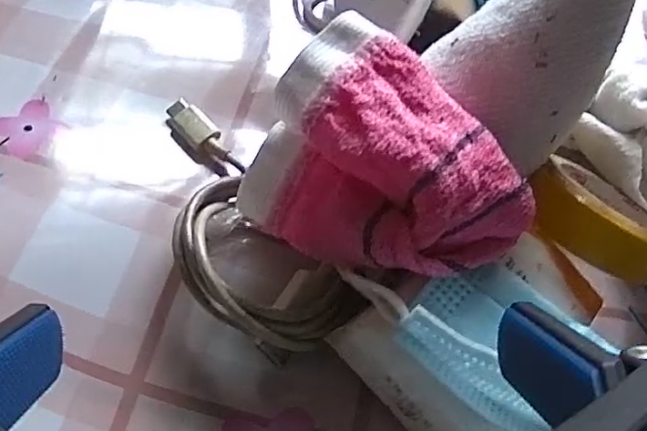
Which way should the blue face mask slide to get closer to the centre of the photo, left or right?
=> left
Suppose the image is mirrored so that its top and bottom trade places. Is the blue face mask then on the right or left side?
=> right
